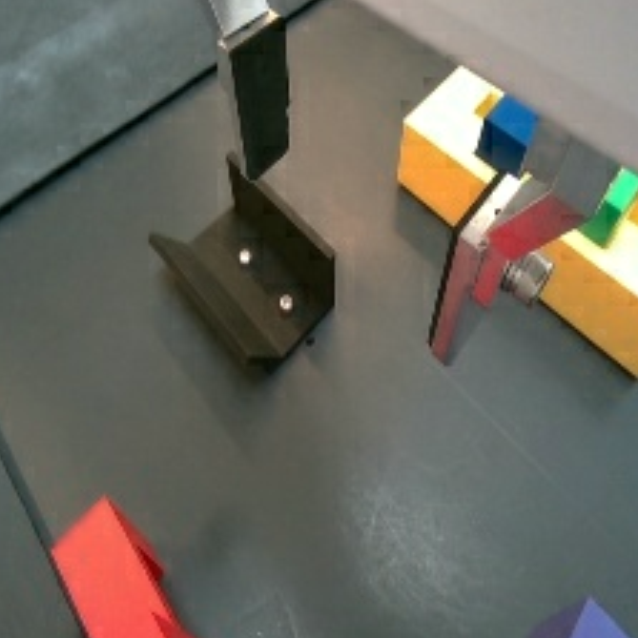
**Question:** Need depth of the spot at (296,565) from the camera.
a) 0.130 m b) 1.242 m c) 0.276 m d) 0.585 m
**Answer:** c)

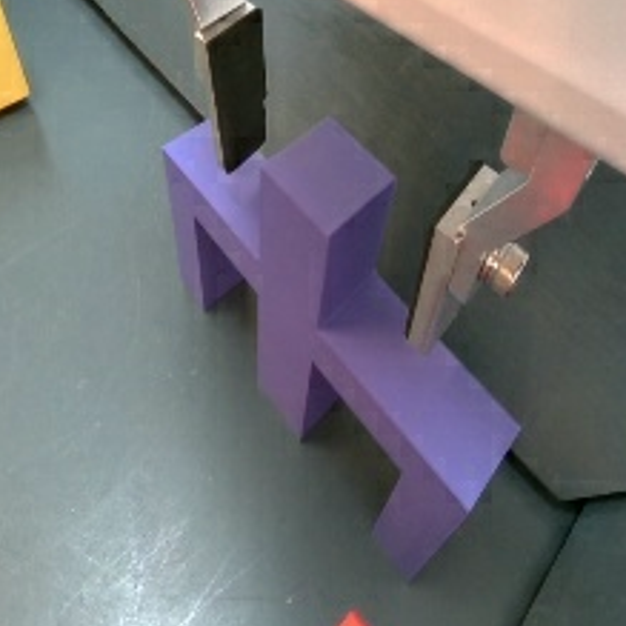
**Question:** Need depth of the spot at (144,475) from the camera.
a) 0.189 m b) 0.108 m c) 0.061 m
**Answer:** a)

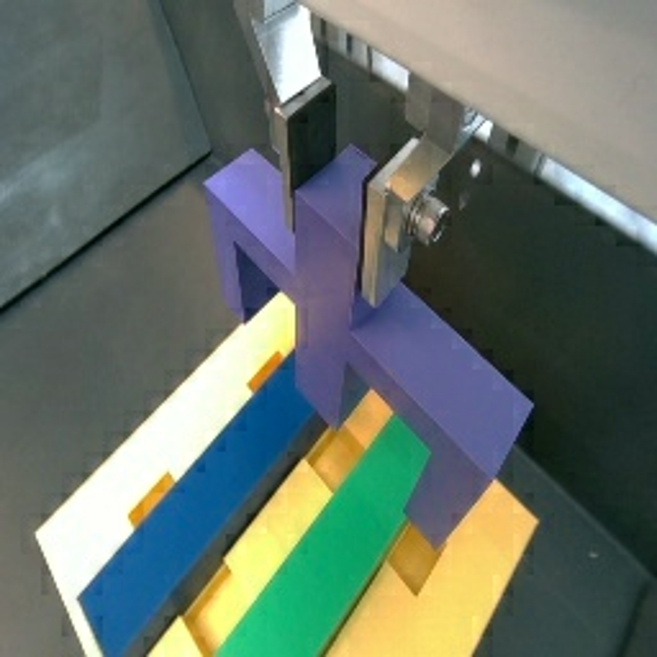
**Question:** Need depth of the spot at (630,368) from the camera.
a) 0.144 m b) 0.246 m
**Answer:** b)

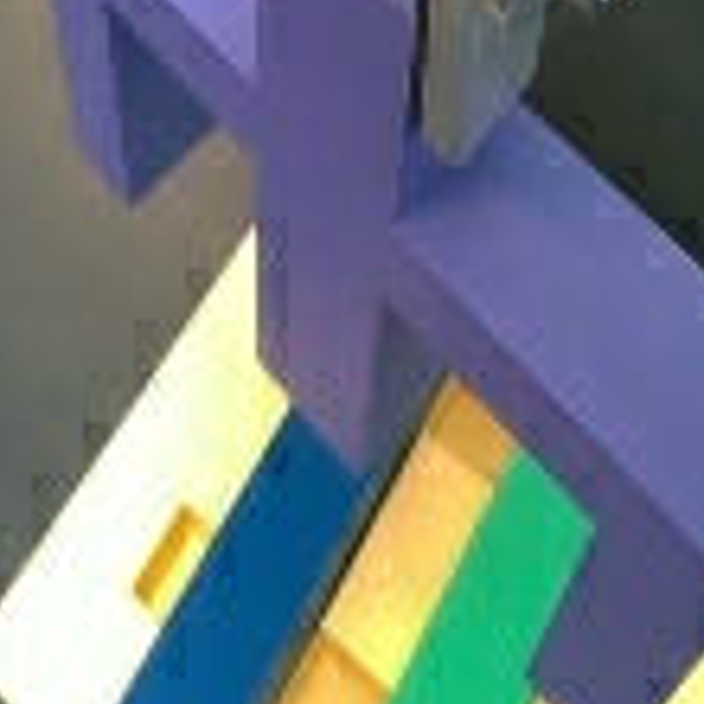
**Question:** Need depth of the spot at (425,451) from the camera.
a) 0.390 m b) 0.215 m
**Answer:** a)

